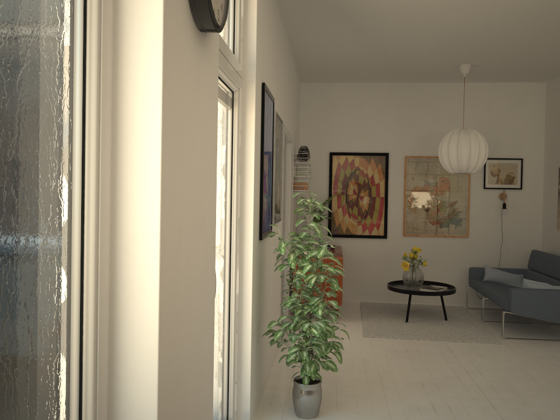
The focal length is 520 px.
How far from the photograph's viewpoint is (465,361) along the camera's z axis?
14.6 feet

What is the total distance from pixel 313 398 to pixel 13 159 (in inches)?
103

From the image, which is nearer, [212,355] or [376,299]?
[212,355]

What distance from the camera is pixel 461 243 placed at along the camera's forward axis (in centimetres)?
677

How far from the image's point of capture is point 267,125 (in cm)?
348

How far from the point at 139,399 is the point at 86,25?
3.28ft

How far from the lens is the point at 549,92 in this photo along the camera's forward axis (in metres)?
6.48

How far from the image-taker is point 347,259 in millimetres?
6923

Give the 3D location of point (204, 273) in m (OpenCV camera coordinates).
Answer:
(-0.28, 0.23, 1.91)

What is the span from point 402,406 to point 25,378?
288 cm

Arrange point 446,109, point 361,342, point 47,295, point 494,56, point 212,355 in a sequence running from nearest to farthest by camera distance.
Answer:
point 47,295, point 212,355, point 361,342, point 494,56, point 446,109

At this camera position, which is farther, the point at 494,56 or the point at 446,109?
the point at 446,109

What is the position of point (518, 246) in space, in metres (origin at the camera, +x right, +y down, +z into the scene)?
(3.09, 0.47, 6.69)

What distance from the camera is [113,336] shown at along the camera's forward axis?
1.43 m

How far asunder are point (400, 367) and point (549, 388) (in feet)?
3.57

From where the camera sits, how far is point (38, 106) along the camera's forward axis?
1124 mm

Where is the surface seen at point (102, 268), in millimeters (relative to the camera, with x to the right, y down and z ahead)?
(-470, 156, 1377)

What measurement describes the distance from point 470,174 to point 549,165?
94cm

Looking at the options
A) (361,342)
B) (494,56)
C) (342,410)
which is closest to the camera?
(342,410)

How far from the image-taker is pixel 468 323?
571 cm

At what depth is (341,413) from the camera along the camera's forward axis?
333cm

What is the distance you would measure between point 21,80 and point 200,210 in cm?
85

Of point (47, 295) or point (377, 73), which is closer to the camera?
point (47, 295)
